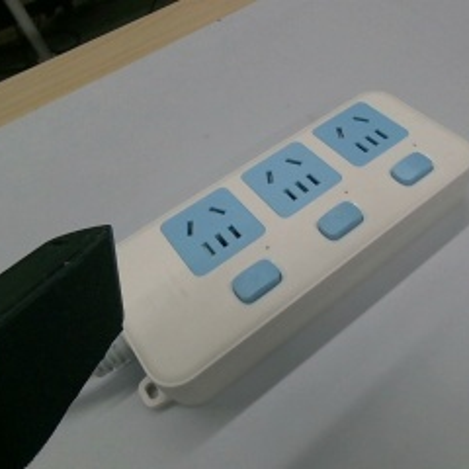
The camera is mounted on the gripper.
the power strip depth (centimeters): 17
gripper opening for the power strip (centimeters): 7
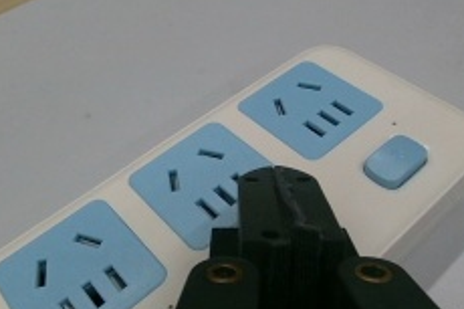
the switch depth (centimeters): 12
